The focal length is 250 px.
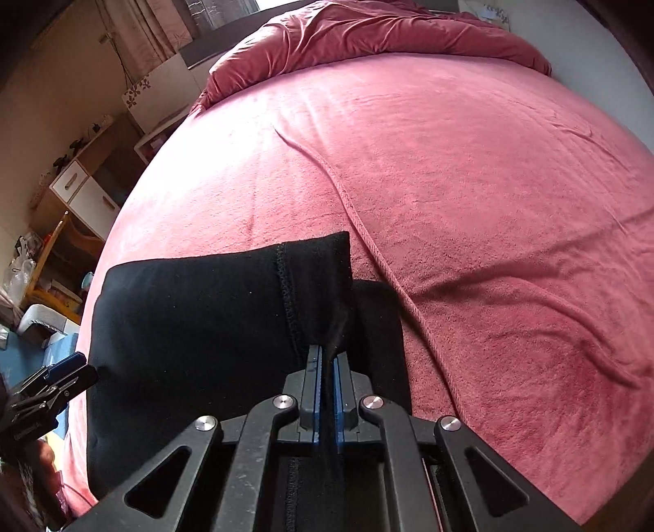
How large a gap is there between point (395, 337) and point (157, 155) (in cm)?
90.2

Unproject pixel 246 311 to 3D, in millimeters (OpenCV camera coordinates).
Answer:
(-45, 15, 140)

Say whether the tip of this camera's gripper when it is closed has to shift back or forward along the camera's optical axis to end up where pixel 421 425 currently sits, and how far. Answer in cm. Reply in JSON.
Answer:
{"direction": "back", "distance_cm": 5.9}

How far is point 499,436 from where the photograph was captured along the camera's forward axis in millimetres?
112

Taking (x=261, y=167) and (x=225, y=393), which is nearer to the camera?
(x=225, y=393)

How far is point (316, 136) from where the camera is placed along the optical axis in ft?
1.049

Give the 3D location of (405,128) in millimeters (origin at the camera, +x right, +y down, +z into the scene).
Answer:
(111, -214, 284)

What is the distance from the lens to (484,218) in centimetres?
18.6

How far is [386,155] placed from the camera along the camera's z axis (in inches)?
10.21

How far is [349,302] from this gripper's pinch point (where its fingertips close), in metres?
0.030

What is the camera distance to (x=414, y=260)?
18.5 cm

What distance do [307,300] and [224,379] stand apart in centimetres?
7.6

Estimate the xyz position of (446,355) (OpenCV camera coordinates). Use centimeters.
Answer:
(8.1, 4.7, 15.0)

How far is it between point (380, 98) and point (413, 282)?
391 millimetres

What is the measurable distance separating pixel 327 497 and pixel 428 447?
0.071 meters

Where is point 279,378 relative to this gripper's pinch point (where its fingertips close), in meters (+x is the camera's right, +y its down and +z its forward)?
(-0.027, 0.017, 0.008)

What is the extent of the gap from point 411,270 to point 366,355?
0.270 feet

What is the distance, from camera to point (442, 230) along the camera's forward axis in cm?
19.1

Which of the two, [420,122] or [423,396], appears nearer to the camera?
[423,396]

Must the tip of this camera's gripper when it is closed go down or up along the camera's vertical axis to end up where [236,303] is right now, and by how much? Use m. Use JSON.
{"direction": "up", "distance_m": 0.026}

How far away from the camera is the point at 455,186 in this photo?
21.2 centimetres

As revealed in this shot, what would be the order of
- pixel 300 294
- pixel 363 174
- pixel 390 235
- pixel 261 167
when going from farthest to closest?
pixel 261 167, pixel 363 174, pixel 390 235, pixel 300 294

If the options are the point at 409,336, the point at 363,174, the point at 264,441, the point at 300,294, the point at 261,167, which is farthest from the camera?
the point at 261,167

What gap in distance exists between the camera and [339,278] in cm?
13.1

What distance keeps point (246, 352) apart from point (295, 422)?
0.251 feet

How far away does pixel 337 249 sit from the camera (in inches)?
5.27

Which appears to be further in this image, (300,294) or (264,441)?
(300,294)
